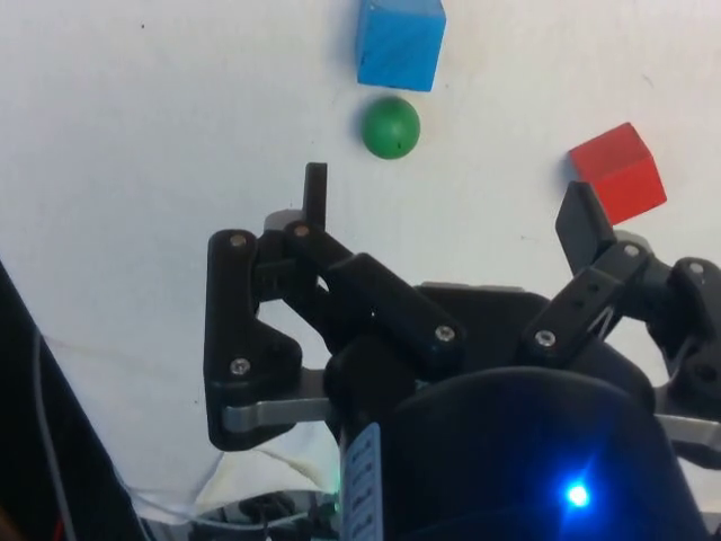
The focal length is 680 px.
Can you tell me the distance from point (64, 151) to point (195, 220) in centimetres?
11.0

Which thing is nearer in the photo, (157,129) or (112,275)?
(157,129)

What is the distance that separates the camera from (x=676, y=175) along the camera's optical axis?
561 millimetres

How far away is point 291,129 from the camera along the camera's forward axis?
521 mm

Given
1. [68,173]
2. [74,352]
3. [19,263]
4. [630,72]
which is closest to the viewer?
[630,72]

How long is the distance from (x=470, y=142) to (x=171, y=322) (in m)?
0.328

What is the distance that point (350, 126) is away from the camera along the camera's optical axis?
521mm

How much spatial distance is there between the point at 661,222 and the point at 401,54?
300 mm

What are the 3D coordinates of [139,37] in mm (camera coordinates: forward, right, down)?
(470, -152, -167)

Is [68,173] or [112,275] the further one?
[112,275]

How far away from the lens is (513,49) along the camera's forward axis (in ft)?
1.592

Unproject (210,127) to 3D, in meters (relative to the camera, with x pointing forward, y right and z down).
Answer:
(0.518, -0.115, -0.117)

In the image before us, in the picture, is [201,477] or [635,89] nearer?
[635,89]

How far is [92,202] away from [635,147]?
1.390 feet

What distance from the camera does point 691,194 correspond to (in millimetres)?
575

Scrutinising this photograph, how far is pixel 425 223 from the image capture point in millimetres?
586

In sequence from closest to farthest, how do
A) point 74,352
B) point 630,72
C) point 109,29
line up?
1. point 109,29
2. point 630,72
3. point 74,352

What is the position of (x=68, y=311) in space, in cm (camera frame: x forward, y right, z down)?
(64.1, -27.4, 2.7)

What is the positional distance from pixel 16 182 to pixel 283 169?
210 millimetres

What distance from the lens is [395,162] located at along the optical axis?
0.544 meters

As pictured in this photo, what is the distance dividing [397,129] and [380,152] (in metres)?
0.023

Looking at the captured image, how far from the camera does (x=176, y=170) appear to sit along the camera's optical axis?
1.778 feet

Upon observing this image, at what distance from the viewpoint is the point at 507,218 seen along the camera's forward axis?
585 mm
